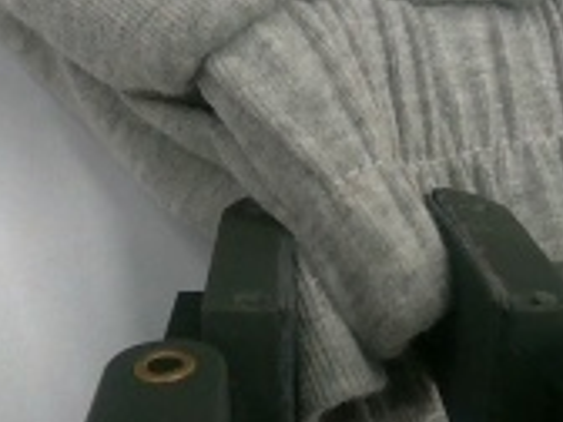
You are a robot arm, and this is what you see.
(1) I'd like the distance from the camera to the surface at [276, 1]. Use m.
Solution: Around 0.091 m.
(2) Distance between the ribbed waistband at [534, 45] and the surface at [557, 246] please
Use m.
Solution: Around 0.030 m.
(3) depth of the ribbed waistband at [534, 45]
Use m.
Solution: Around 0.106 m.
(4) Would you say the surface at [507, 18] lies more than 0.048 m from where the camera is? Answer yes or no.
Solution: Yes.
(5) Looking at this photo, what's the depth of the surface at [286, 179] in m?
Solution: Around 0.087 m.
